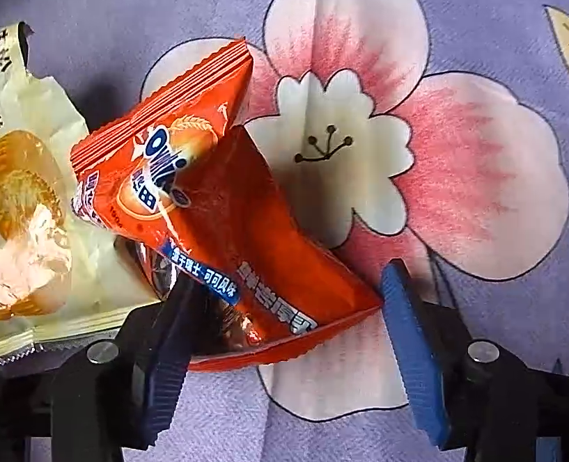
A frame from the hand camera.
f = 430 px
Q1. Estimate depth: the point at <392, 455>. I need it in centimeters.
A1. 12.6 centimeters

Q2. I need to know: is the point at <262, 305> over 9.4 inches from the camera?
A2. no

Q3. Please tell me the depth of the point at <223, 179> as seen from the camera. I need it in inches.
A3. 4.2 inches

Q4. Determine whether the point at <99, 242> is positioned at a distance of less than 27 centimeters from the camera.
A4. yes

